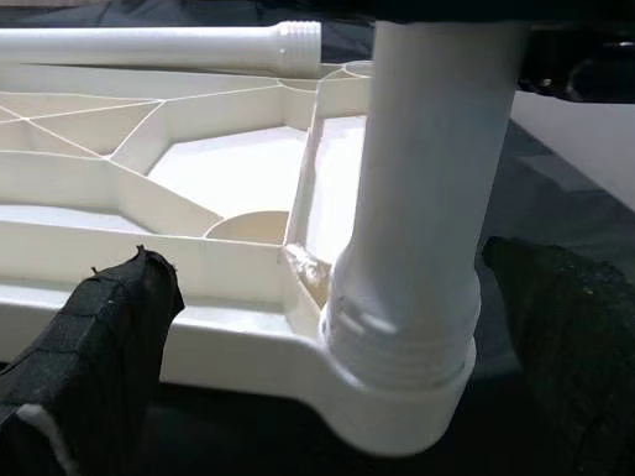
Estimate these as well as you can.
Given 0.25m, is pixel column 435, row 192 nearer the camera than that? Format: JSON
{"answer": true}
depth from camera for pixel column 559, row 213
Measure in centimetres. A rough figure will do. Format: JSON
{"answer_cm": 32}
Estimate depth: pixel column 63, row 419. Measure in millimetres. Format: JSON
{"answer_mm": 62}
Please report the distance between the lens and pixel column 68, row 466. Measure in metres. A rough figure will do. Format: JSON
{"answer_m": 0.06}
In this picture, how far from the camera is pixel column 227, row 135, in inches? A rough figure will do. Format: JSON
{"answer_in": 16}
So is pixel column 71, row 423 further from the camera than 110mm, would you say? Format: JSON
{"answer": false}
